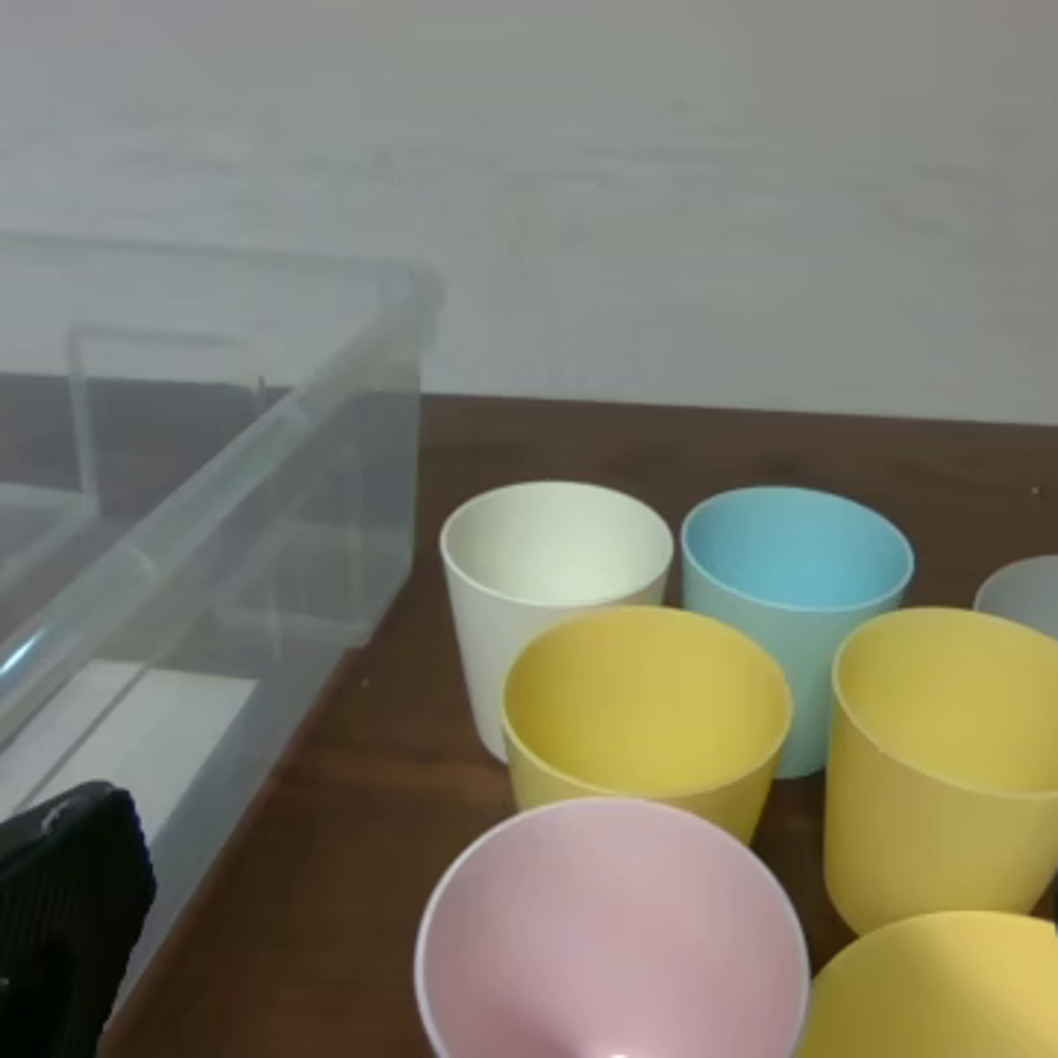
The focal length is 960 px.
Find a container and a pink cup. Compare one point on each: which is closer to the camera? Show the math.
Container: at (39, 451), depth ~ 46.6 cm
Pink cup: at (612, 941), depth ~ 23.0 cm
Depths: 23.0 < 46.6
Closer to the camera: pink cup
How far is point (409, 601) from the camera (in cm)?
42.4
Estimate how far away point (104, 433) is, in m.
0.448
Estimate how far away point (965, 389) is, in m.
0.594
